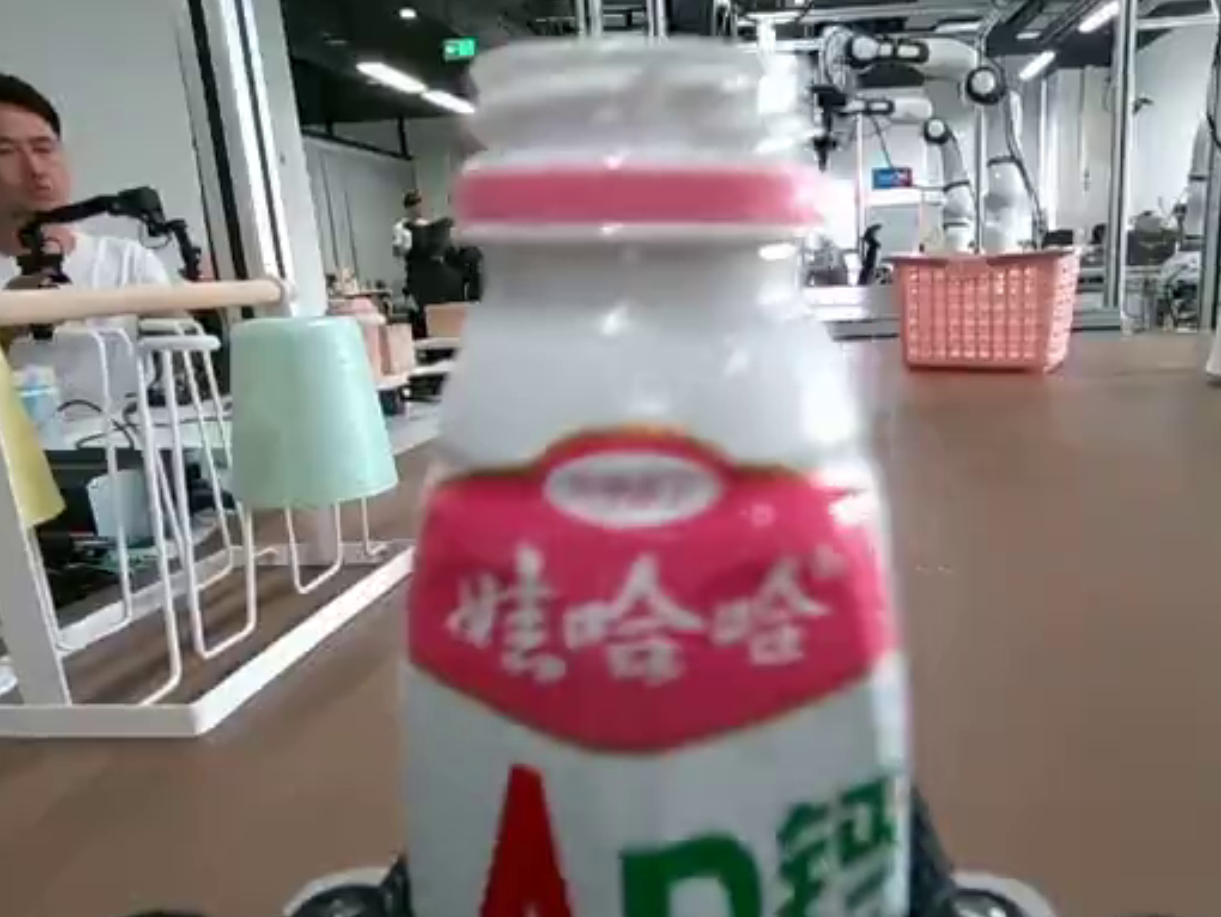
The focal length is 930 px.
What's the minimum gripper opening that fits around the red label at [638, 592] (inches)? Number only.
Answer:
1.1
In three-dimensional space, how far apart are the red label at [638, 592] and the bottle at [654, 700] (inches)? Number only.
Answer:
0.4
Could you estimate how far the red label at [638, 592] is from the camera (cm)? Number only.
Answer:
7.8
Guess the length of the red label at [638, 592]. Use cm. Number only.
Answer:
4.3
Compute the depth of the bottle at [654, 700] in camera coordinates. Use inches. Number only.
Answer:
3.1
